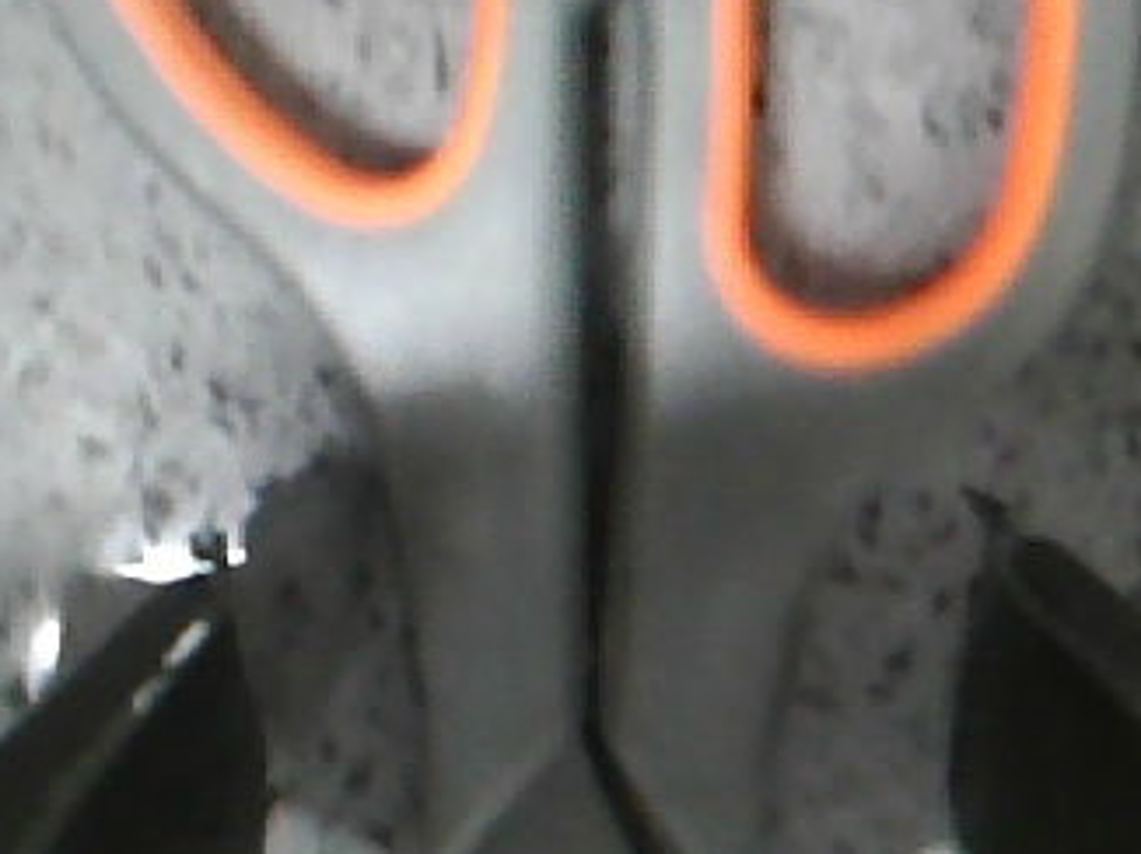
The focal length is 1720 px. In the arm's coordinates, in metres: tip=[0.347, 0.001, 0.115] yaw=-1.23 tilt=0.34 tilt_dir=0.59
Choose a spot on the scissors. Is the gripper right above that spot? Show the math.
Scissors: pixel (579, 474)
Spot straight below the gripper: (641, 691)
Error right in the image ≈ -0.004 m
Error up in the image ≈ 0.015 m
Image right, in the arm's axes = (cos(yaw), sin(yaw)) = (cos(-1.23), sin(-1.23)) = (0.334, -0.942)
Image up, in the arm's axes = (-sin(yaw), cos(yaw)) = (0.942, 0.334)
Move = error right × image right + error up × image up = -0.004 × (0.334, -0.942) + 0.015 × (0.942, 0.334) = (0.013, 0.009) m
Target = tip + move = (0.347, 0.001) + (0.013, 0.009) = (0.360, 0.010) m
Length of the move = √(0.013² + 0.009²) = 0.016 m
Lined up (within 0.02 m)? 0.016 < 0.02, so yes
